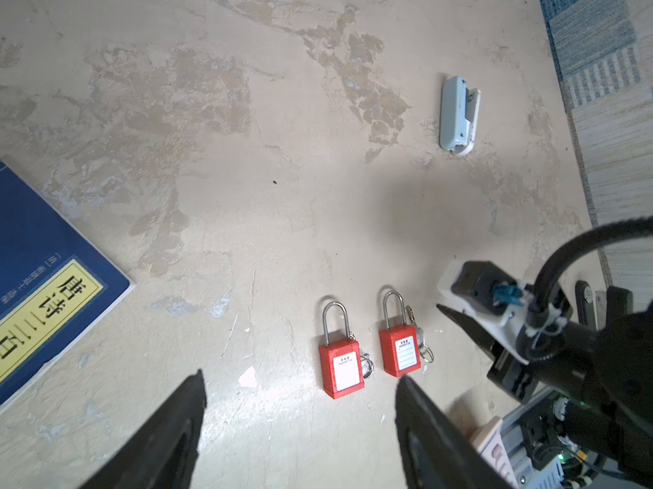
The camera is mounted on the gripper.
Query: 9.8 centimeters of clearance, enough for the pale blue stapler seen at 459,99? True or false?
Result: true
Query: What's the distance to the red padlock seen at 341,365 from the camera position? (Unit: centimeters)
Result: The depth is 27.9 centimeters.
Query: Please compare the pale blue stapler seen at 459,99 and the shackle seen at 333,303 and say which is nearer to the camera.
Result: It looks like the shackle is nearer.
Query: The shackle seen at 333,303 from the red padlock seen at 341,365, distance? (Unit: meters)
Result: It comes to 0.058 meters.
